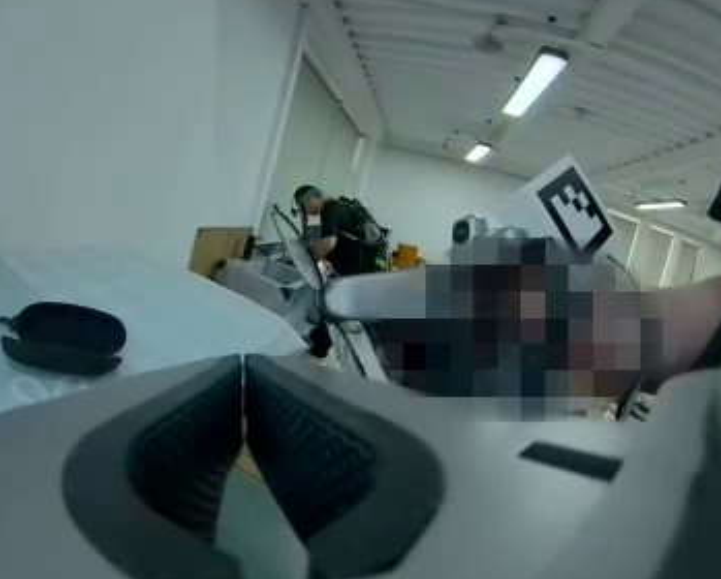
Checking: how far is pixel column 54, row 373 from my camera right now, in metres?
0.275 metres

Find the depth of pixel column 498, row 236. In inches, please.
8.1 inches

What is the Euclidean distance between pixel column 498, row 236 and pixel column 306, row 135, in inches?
116.1 inches

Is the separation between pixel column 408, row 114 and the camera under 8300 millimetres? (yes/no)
yes

